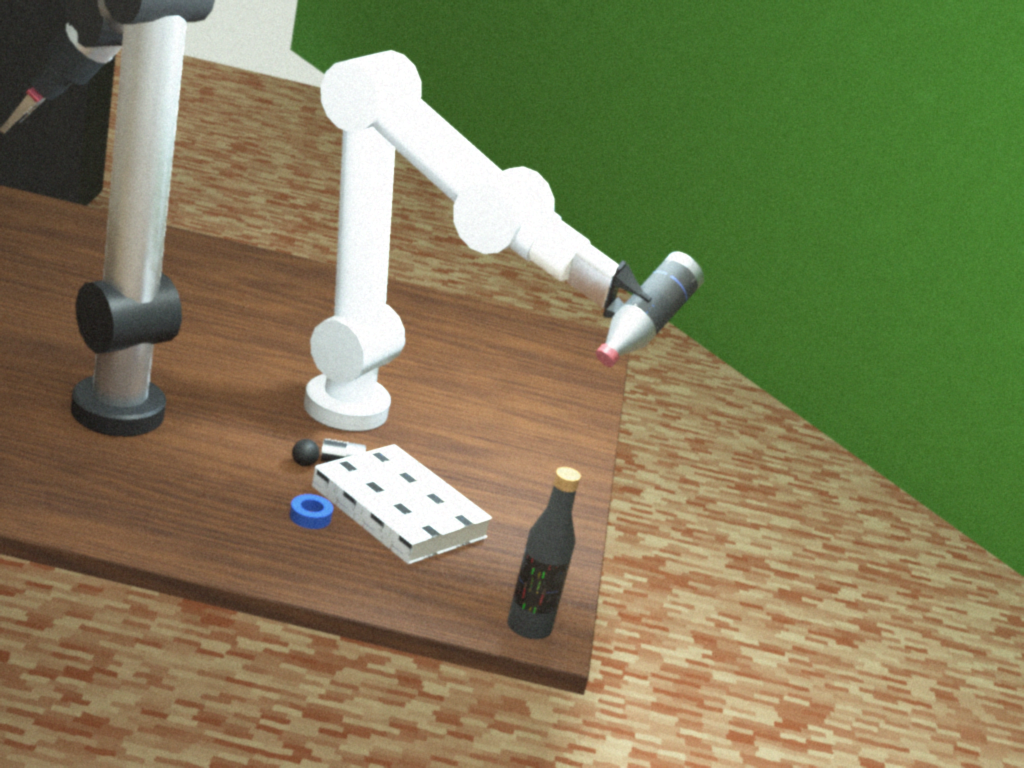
Between the battery located at (x=339, y=450) and the spot at (x=363, y=364), the distance is 14 cm.
From the look of it, the spot at (x=109, y=583) is 342 cm from the camera.
Measured from the camera, the ball located at (x=305, y=452) is 232 cm away.
Relative to the camera, the battery located at (x=339, y=450) sits at a depth of 235 cm.
Of the spot at (x=170, y=76) and the spot at (x=411, y=336), the more remote from the camera is the spot at (x=411, y=336).
The camera sees the bottle located at (x=545, y=562) at a depth of 203 cm.
